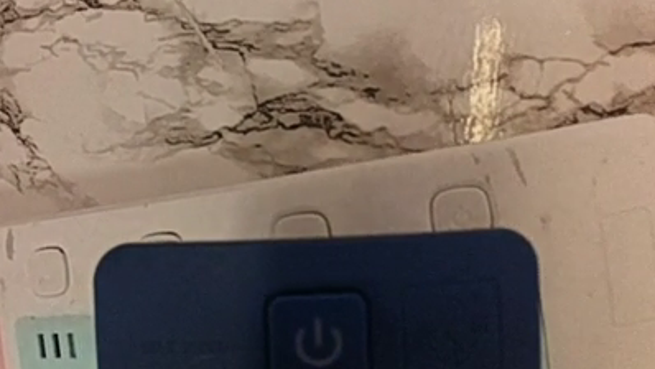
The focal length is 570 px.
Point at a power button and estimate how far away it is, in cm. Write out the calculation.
Pixel: (318, 330)
Opposite edges: (268, 344), (365, 340)
Span in the image = sqrt((365 - 268)**2 + (344 - 340)**2) = 97 px
Actual span ~ 1.2 cm
Depth = focal length * actual span / span in the image = 570 * 1.2 / 97 = 7.1 cm
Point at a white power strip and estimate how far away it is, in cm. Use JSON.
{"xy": [591, 193], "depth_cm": 13.3}
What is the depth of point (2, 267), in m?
0.170
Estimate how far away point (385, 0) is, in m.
0.184
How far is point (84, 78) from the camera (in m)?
0.209
